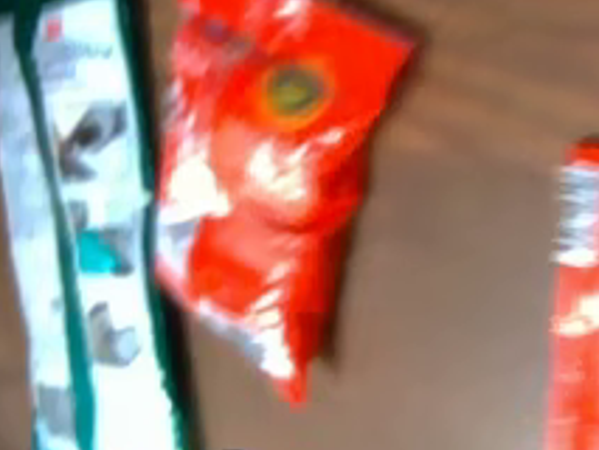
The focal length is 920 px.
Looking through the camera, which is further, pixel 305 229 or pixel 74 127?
pixel 74 127

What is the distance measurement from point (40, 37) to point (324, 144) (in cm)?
20.2

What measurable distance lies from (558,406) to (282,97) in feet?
0.510

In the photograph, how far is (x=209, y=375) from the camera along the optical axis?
46.2 cm

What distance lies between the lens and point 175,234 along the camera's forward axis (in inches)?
16.20

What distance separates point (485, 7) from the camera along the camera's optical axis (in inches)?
12.54

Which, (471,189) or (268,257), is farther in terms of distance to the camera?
(268,257)

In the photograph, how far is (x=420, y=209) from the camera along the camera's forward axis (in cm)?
35.4

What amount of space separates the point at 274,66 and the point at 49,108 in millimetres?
168

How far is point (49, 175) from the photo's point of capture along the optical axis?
50.6 centimetres

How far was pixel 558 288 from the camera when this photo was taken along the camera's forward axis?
0.307 m

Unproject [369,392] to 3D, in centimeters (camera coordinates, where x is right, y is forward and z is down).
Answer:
(3.1, 38.8, 7.0)

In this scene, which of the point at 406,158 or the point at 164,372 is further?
the point at 164,372

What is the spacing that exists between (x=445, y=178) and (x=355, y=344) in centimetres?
8.8

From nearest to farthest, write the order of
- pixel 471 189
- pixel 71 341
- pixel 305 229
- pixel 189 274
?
pixel 471 189
pixel 305 229
pixel 189 274
pixel 71 341

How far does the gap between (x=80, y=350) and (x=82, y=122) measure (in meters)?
0.121

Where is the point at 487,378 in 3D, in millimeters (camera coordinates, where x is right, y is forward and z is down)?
(72, 343, 58)

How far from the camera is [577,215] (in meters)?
0.294

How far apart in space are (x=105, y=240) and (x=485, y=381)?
0.212 meters

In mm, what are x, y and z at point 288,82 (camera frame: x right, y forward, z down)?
(-3, 359, -55)

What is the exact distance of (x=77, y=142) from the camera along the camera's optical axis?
1.559 ft

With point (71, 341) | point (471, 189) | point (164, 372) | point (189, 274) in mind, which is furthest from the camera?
point (71, 341)

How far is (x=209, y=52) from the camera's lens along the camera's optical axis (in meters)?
0.382
